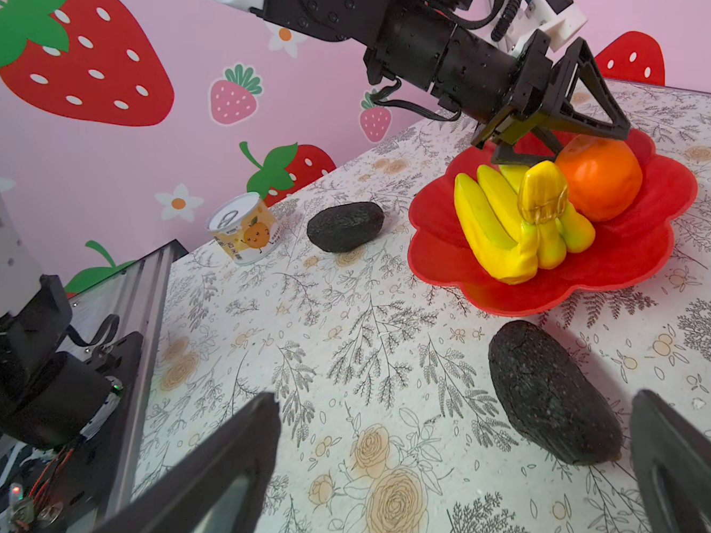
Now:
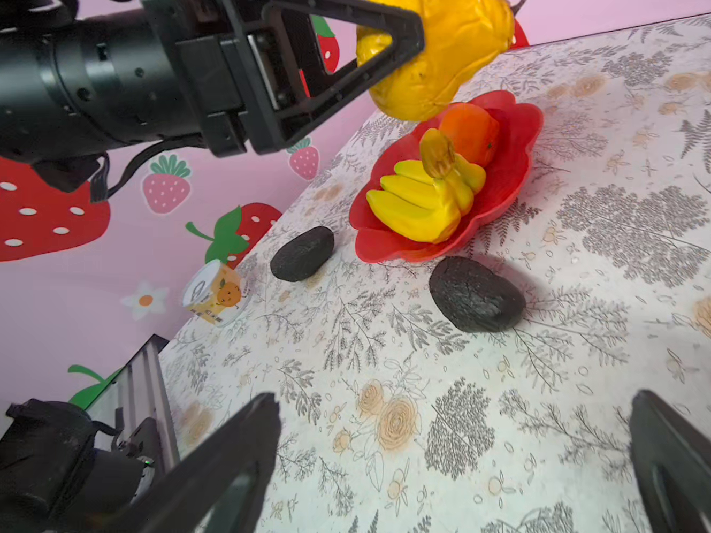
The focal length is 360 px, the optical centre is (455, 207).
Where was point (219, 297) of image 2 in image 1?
[246, 234]
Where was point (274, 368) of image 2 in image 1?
[275, 344]
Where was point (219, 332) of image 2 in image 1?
[234, 269]
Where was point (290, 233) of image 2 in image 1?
[338, 193]
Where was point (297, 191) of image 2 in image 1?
[358, 150]
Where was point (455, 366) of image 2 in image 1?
[490, 470]
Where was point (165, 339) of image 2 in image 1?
[183, 249]
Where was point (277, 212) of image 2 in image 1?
[331, 164]
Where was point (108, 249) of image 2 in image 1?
[159, 139]
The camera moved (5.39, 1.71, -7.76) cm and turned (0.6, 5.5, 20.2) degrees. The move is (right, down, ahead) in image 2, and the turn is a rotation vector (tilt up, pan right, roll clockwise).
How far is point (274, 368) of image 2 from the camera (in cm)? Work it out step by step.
In image 1: (275, 344)
Lens distortion: small, but non-square pixels can throw off triangulation
Depth by eye ≈ 42.3 cm
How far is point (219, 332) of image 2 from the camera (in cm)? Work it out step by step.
In image 1: (234, 269)
Lens distortion: small, but non-square pixels can throw off triangulation
Depth by eye ≈ 53.9 cm
